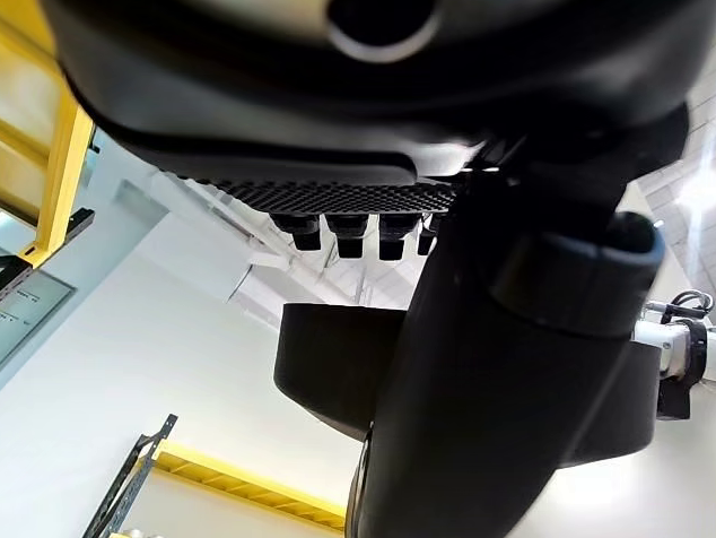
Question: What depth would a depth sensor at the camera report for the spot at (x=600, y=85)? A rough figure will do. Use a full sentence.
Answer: The camera sees the spot at (x=600, y=85) at a depth of 4cm.

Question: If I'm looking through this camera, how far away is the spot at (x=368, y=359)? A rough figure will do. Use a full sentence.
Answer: The spot at (x=368, y=359) sits 9cm from the camera.

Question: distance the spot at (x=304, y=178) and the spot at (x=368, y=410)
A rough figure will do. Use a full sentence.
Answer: The distance of the spot at (x=304, y=178) from the spot at (x=368, y=410) is about 6cm.

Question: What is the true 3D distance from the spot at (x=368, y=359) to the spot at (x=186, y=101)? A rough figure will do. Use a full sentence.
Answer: The real-world distance between the spot at (x=368, y=359) and the spot at (x=186, y=101) is approximately 7cm.

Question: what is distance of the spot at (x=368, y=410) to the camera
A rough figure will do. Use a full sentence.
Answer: Measured from the camera, the spot at (x=368, y=410) is 9cm away.

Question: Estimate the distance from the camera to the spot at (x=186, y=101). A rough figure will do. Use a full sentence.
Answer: The distance from the camera to the spot at (x=186, y=101) is 5cm.

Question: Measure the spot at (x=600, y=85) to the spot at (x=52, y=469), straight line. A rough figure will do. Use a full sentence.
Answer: Going straight from the spot at (x=600, y=85) to the spot at (x=52, y=469) covers 192cm.

